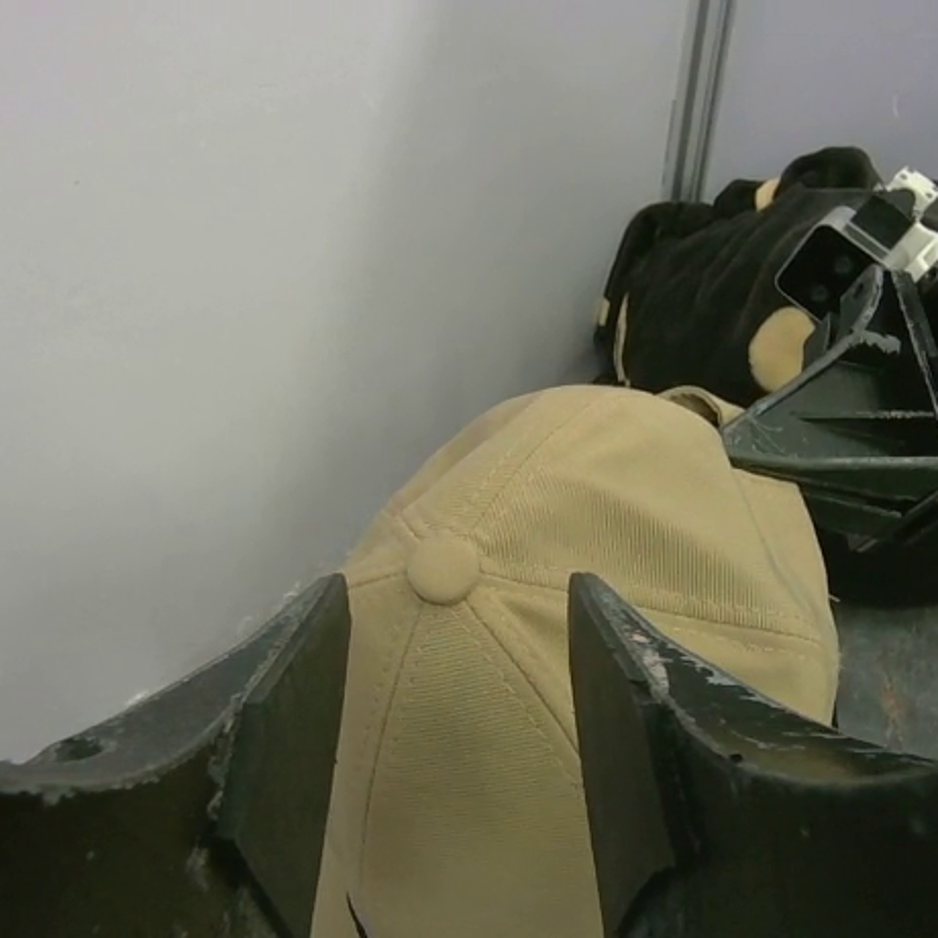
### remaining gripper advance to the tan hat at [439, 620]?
1.3 cm

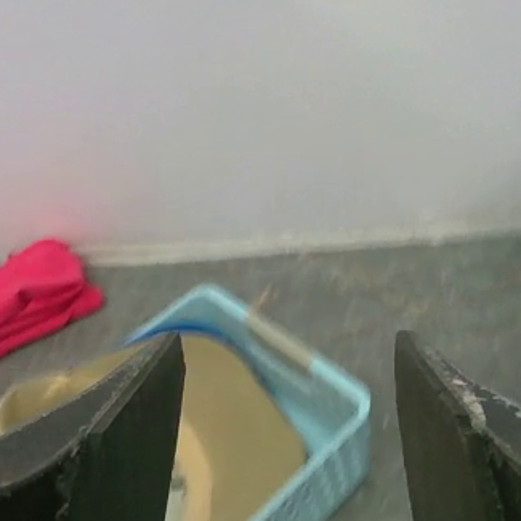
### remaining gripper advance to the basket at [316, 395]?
15.0 cm

